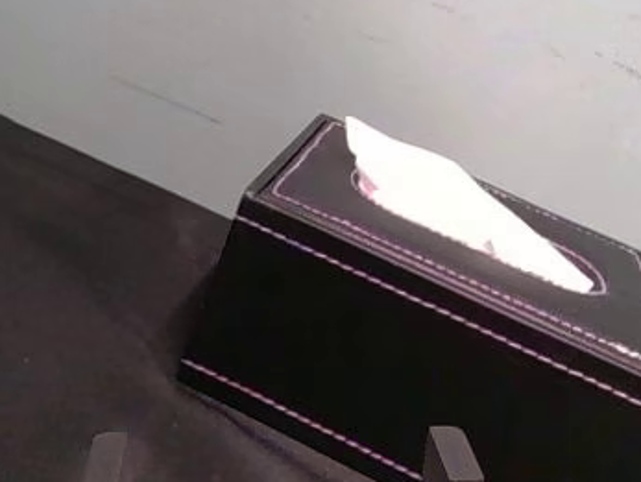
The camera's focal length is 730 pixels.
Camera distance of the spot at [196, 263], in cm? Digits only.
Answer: 39.2
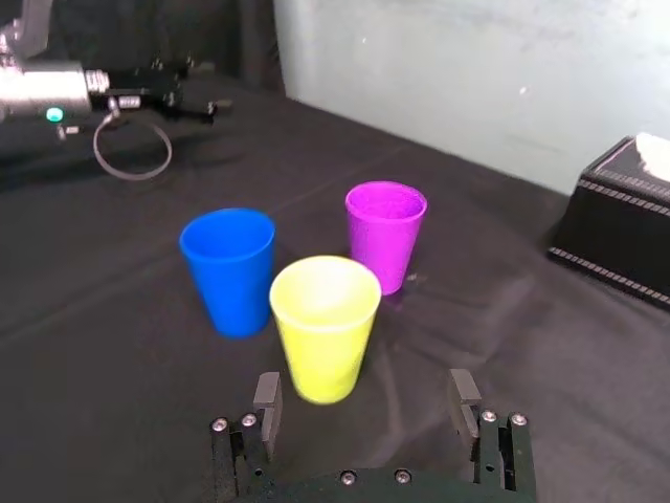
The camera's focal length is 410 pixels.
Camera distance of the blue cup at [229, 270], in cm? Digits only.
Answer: 26.6
